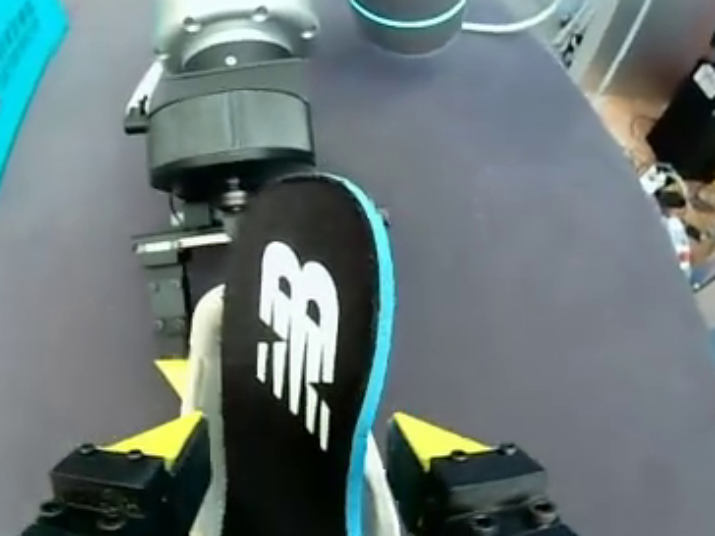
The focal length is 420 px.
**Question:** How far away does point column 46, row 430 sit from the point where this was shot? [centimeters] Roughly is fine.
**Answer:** Approximately 20 cm

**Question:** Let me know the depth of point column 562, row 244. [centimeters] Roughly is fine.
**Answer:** Approximately 31 cm

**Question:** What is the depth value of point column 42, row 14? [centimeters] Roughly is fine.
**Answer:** Approximately 33 cm

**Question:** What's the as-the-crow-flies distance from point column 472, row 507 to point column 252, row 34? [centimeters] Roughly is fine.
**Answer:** Approximately 21 cm

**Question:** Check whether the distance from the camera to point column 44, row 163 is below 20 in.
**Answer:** Yes

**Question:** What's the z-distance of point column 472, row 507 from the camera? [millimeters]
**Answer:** Approximately 74 mm

